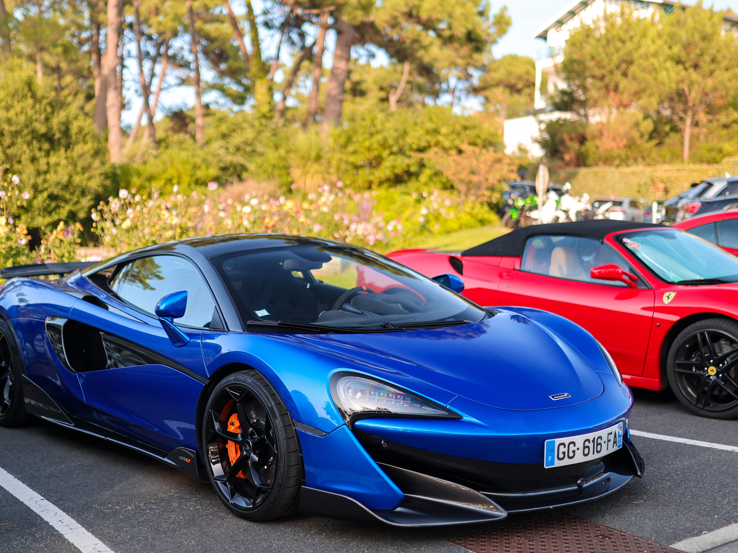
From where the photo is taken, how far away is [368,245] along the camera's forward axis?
45.7 feet

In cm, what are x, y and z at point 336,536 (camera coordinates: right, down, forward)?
(-13, 107, 351)

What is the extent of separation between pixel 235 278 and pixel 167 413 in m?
0.74

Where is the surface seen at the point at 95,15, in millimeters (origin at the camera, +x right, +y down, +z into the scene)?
(-14589, -13944, 45525)

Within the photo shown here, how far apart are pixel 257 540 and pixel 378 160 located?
20346 mm

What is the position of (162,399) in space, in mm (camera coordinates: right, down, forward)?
(-995, 595, 4093)

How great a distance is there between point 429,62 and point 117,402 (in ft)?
127

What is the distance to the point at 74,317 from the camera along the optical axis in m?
4.77

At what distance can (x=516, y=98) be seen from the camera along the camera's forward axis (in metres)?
63.5

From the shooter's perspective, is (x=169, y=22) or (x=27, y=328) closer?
(x=27, y=328)

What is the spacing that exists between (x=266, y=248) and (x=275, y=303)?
53 centimetres

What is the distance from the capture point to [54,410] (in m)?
4.89

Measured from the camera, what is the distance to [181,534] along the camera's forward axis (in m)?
3.57

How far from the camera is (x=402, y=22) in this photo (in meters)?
28.7

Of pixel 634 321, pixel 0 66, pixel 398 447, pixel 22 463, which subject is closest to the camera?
pixel 398 447

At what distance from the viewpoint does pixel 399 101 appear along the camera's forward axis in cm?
5875

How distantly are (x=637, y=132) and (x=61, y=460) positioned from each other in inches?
1518

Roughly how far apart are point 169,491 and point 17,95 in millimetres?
18176

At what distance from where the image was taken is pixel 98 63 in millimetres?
50518

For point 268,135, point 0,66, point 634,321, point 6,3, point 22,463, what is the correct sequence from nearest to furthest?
point 22,463 < point 634,321 < point 0,66 < point 268,135 < point 6,3

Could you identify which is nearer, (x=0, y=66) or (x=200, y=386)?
(x=200, y=386)

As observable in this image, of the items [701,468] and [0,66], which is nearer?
[701,468]

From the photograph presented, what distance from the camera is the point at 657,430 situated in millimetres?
5220
